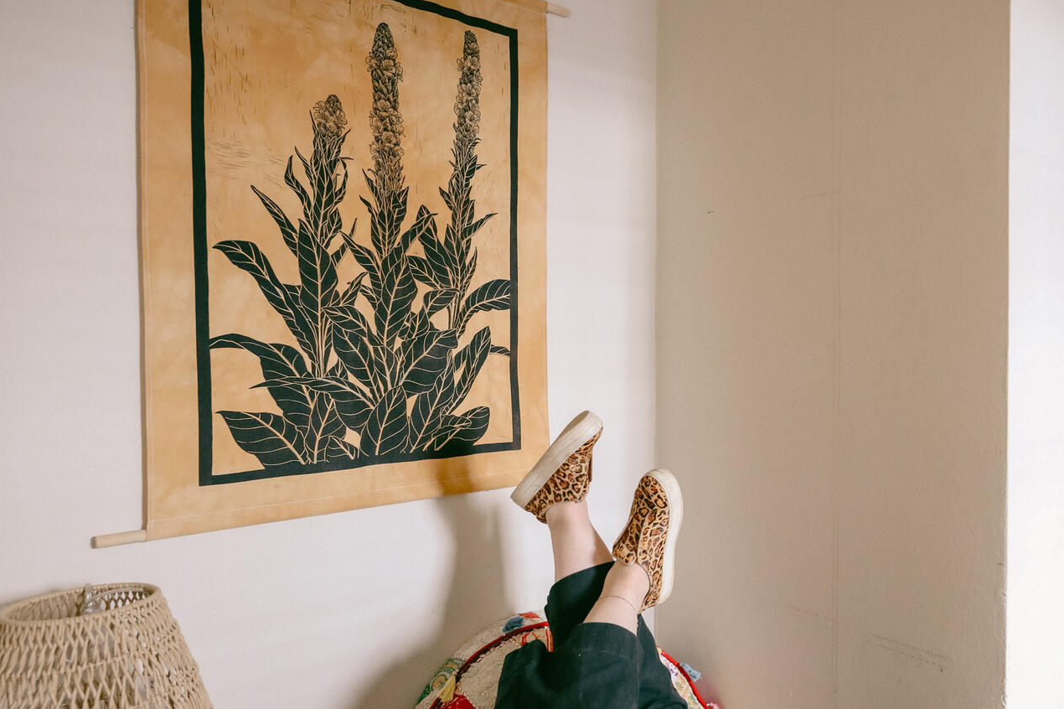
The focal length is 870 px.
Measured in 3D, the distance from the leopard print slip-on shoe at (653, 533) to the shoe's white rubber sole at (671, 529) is 0.04 m.
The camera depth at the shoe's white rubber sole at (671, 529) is 1.40 m.
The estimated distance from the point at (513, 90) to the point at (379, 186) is 0.32 m.
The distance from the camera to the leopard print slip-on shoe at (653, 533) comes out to 1.38 m.
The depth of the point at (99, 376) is 1.14 m.
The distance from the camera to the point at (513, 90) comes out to 1.53 m.
